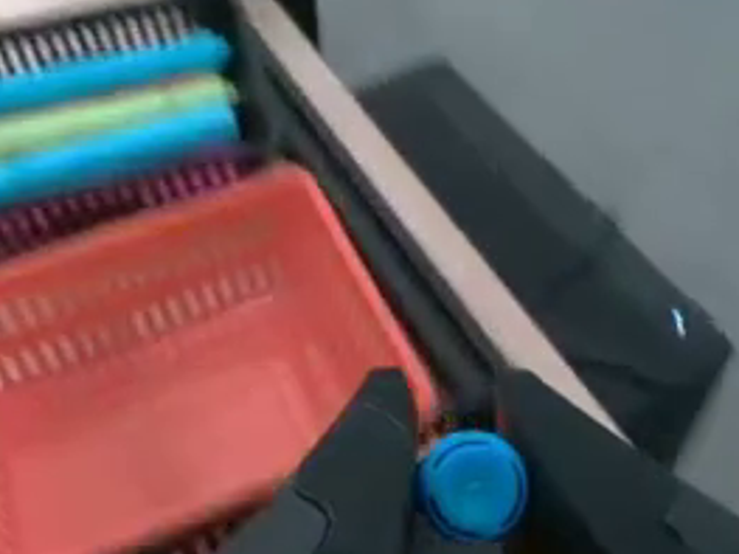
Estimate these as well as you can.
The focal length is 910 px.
The estimated depth of the point at <361, 18> from the camera is 1825 millimetres.
The camera is separated from the blue-capped marker located at <467, 482> by 86 millimetres.
From where the picture was taken, the point at <498, 310> is about 356 millimetres away.
Relative to the camera, the point at <273, 136> sits at a depth of 361 millimetres.
The estimated depth of the point at <625, 105> from the camera is 1661 millimetres.
